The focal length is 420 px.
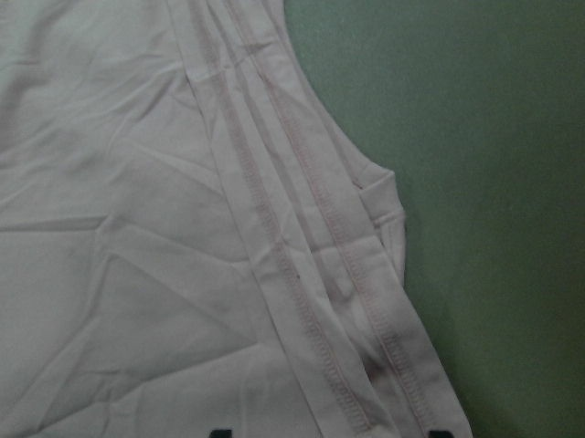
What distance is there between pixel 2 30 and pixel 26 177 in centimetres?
11.1

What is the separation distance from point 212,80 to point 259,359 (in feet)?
0.507

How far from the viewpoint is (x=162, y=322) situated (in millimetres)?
209

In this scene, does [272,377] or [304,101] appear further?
[304,101]

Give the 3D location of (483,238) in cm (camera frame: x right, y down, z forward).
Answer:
(9.0, 1.0, 20.0)

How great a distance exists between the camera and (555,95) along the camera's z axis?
0.705 feet

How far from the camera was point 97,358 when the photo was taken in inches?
8.19

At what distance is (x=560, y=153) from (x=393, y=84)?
0.090 m

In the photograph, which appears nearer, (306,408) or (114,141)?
(306,408)

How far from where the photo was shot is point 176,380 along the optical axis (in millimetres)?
201

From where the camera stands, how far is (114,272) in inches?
8.63

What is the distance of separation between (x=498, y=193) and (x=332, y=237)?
0.273ft

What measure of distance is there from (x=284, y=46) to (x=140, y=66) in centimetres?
8.7

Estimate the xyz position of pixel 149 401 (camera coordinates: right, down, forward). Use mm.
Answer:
(-68, 87, 200)

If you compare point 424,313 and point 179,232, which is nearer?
point 424,313

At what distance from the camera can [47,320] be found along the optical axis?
217mm

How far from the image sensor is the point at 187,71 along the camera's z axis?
0.246m

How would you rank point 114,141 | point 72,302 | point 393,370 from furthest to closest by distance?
point 114,141 > point 72,302 > point 393,370

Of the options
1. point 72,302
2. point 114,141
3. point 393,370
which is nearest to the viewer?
point 393,370

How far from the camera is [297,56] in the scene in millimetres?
242

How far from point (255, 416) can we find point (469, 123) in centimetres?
17.7

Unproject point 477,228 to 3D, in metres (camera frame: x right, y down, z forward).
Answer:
(0.088, 0.005, 0.202)

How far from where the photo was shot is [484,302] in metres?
0.192
